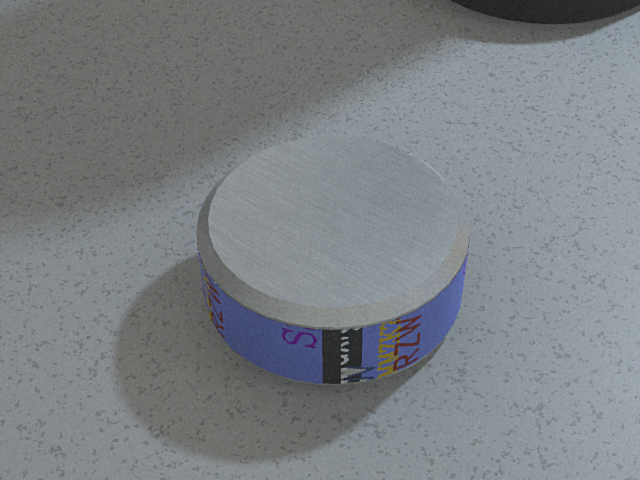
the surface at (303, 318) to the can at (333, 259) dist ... 0.022 m
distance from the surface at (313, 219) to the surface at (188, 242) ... 0.062 m
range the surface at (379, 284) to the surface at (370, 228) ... 0.023 m
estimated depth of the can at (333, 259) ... 0.296 m
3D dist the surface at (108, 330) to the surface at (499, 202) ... 0.146 m
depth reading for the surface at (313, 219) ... 0.308 m
